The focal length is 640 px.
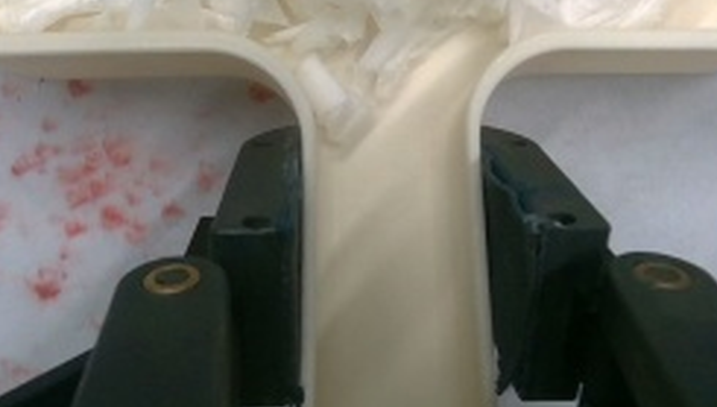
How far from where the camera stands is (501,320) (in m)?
0.081

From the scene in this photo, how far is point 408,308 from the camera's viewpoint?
9.5 centimetres

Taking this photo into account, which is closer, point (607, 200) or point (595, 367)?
point (595, 367)

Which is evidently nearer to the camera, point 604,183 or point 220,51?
point 220,51

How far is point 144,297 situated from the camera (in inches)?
2.42

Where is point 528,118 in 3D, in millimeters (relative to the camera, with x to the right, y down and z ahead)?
(30, -15, 113)

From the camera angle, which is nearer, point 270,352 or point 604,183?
point 270,352

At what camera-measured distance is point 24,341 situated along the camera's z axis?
4.25 inches

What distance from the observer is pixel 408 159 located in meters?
0.098

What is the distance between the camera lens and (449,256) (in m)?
0.095

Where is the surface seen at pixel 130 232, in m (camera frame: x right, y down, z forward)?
(-0.040, 0.005, 0.110)

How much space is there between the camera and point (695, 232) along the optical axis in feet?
0.369

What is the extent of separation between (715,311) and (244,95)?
82 millimetres

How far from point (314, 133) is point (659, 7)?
59 mm

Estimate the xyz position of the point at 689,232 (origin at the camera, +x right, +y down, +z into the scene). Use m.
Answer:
(0.058, 0.005, 0.112)

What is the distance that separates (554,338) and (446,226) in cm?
2.7

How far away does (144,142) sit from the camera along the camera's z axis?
0.112m

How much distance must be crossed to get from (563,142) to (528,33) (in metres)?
0.025

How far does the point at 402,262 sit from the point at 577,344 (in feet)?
0.099

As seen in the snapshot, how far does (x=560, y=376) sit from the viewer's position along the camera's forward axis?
7.5 cm
